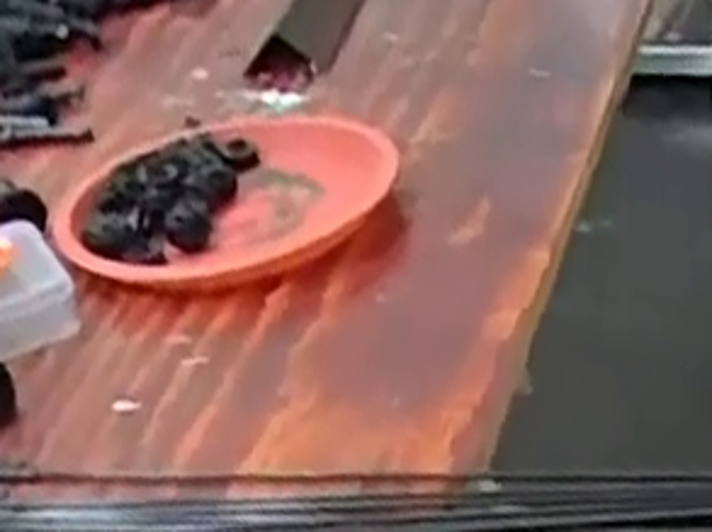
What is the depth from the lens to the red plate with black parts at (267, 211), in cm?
69.3
